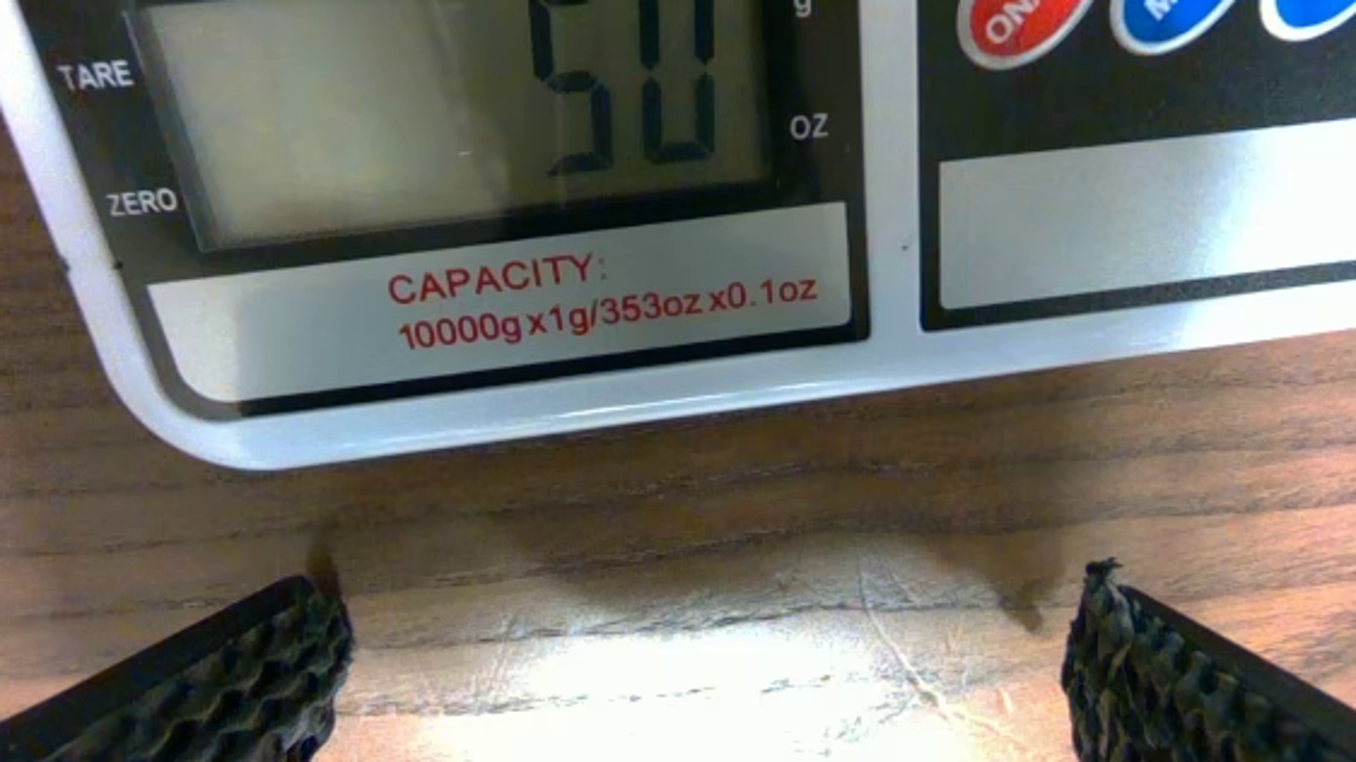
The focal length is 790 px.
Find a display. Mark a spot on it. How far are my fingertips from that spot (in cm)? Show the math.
Where the fingertips would meet: at (701, 631), depth ~ 9.5 cm
Display: at (384, 104), depth ~ 6.8 cm
Ahead = object depth - fingertip depth = 6.8 - 9.5 = -2.7 cm
Right of the fingertips ~ -2.7 cm
Down from the fingertips ~ -5.5 cm
Straight-line distance = sqrt(ahead**2 + right**2 + down**2) = sqrt((-2.7)**2 + (-2.7)**2 + (-5.5)**2) = 6.7 cm
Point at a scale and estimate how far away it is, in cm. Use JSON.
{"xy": [498, 182], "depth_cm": 7.1}
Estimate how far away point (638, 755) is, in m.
0.106
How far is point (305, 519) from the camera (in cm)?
9.5
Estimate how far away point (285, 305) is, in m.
0.073
